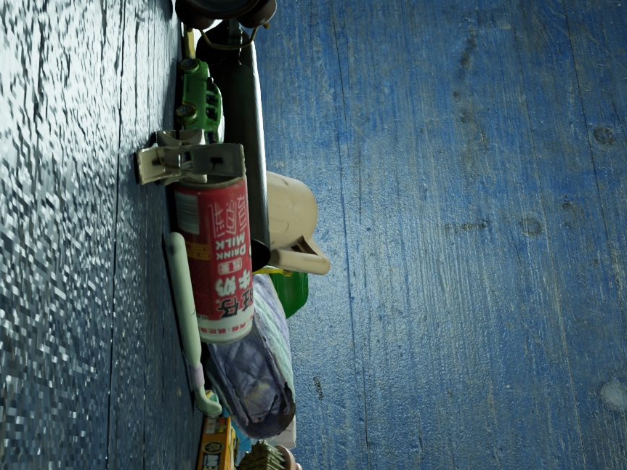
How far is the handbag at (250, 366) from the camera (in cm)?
69.7
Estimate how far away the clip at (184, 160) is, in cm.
39.3
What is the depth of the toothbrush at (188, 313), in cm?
48.7
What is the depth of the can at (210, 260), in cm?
49.5
